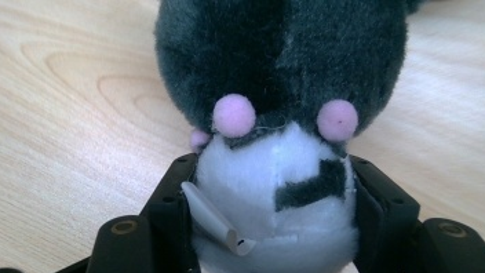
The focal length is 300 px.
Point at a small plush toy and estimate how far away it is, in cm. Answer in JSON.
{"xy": [284, 57], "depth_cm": 6.6}
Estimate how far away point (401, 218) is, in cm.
7.2
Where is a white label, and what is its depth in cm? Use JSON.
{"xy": [217, 222], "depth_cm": 7.5}
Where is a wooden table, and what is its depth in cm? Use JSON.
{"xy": [37, 138], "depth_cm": 15.5}
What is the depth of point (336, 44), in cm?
6.5
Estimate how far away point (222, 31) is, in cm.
6.6
